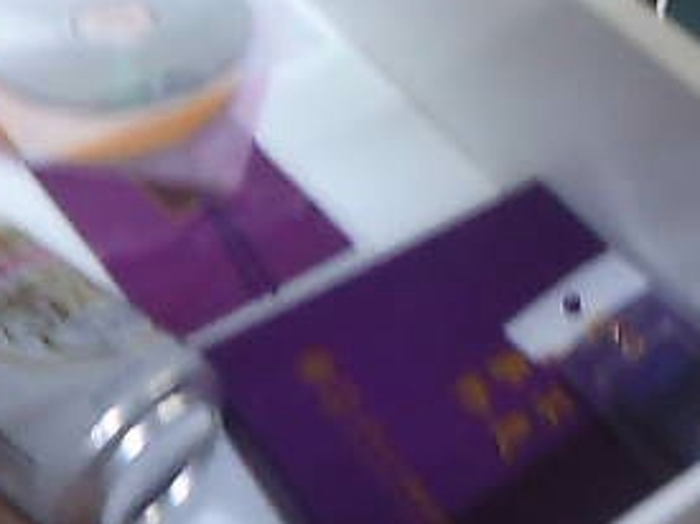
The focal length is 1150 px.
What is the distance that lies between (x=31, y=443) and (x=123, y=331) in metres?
0.041

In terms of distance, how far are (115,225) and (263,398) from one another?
4.50 inches

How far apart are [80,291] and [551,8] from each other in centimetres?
18.1

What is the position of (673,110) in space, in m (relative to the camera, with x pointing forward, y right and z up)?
(0.357, 0.102, 0.048)

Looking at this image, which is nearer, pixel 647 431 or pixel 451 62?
pixel 647 431

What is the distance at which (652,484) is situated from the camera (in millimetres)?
350

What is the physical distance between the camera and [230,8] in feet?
1.743

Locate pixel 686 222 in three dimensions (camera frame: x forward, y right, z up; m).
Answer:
(0.375, 0.111, 0.013)

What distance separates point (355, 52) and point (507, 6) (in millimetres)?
124

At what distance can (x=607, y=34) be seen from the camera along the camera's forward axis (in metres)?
0.369

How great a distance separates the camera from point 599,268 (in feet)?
1.320

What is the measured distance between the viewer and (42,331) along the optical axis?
1.116 ft

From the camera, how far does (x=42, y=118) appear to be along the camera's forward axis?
0.481m

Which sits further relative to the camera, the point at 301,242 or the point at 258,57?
the point at 258,57

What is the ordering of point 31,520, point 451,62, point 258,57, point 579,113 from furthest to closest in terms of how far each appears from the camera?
point 258,57
point 451,62
point 579,113
point 31,520

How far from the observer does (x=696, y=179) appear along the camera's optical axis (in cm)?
36.1

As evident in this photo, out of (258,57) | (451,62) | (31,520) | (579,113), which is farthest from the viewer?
(258,57)

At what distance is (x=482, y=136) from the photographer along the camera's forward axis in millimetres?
460

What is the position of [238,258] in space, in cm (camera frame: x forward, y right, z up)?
(43.9, -4.2, 0.2)

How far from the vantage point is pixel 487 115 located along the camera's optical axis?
1.479 ft

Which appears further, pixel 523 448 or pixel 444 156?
pixel 444 156

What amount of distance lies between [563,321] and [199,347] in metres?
0.121

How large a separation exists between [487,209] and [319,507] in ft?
0.443
